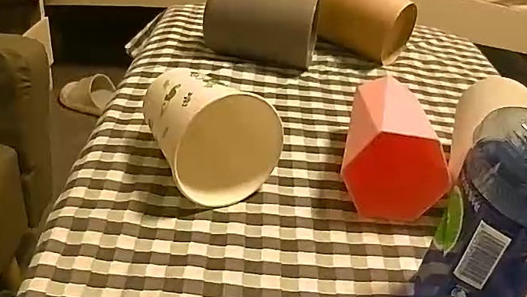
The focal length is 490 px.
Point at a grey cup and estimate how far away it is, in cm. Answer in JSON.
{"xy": [262, 26], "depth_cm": 42.3}
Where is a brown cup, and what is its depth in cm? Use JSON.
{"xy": [368, 12], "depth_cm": 43.9}
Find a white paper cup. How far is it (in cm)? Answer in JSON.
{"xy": [215, 136], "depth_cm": 27.6}
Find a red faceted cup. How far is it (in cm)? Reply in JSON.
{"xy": [392, 152], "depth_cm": 26.5}
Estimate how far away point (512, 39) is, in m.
1.258
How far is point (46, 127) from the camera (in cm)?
73.7
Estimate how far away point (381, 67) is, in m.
0.465
